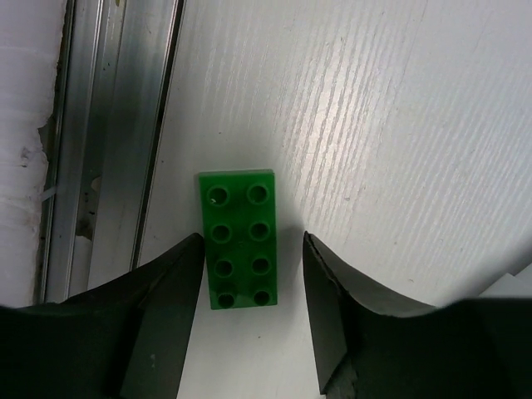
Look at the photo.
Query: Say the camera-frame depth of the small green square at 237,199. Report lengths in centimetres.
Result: 13.6 cm
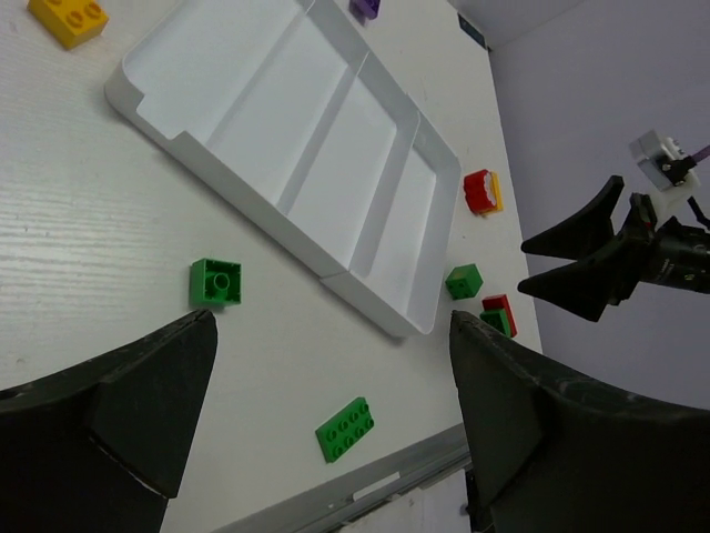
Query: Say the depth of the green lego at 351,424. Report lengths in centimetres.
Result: 41.0 cm
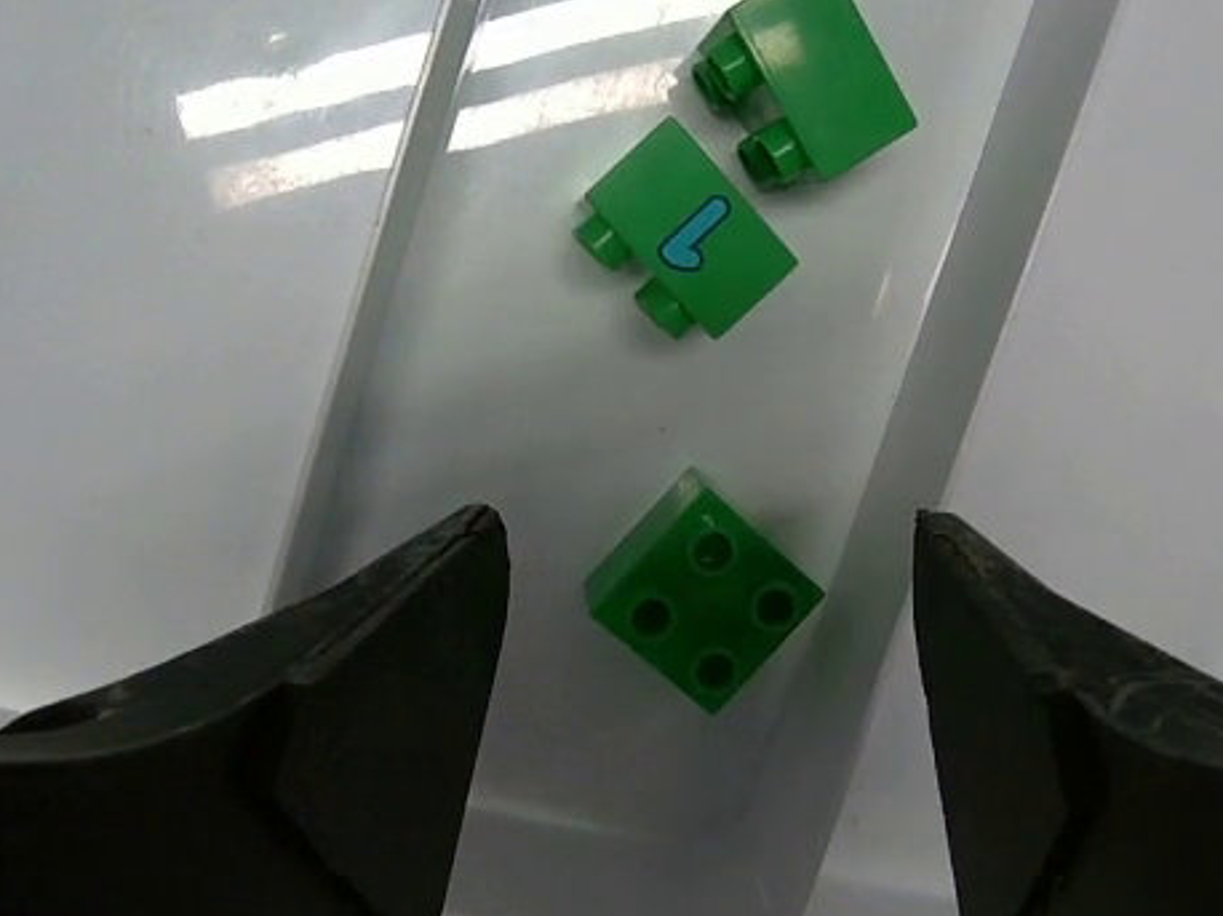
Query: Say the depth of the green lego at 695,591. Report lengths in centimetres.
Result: 18.9 cm
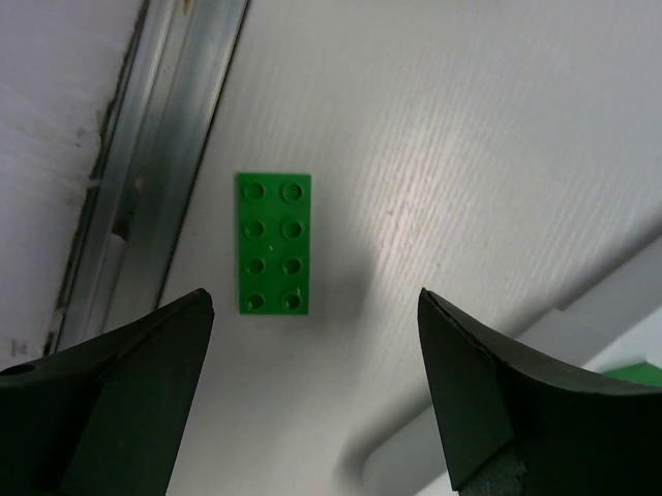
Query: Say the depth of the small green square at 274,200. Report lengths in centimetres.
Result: 17.5 cm
